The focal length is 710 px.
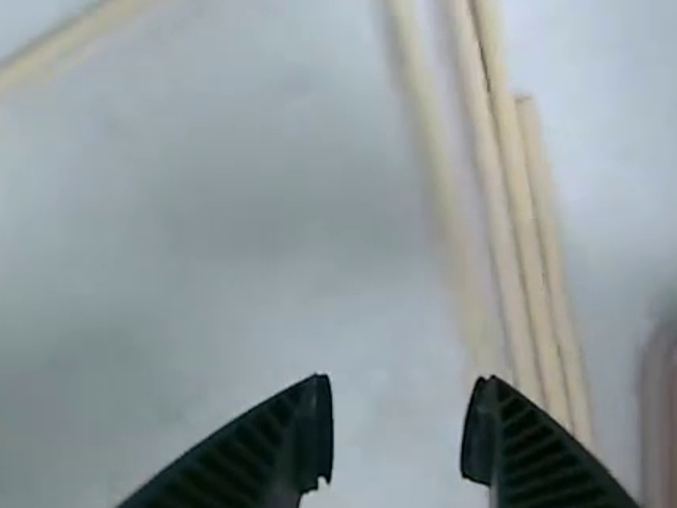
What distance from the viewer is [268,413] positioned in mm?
119

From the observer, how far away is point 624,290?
17.5 centimetres

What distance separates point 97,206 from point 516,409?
0.10 metres

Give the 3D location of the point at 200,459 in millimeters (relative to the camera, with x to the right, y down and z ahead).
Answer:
(-21, 31, 106)

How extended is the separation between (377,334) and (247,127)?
0.06 metres

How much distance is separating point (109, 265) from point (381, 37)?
0.274 feet

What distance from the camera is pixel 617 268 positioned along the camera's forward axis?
175mm

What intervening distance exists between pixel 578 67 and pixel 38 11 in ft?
0.42

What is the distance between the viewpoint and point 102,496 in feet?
0.53

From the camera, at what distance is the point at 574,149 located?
17.7cm

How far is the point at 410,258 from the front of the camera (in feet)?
0.56

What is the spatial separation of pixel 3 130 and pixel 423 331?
0.11m

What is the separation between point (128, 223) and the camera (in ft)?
0.55

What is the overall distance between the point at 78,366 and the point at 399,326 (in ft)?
0.24

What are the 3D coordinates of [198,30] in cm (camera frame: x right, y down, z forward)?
(-3.2, -5.2, 17.1)

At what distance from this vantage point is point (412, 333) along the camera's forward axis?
170 millimetres

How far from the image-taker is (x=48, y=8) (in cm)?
16.9

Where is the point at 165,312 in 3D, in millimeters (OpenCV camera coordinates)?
(-40, 14, 166)
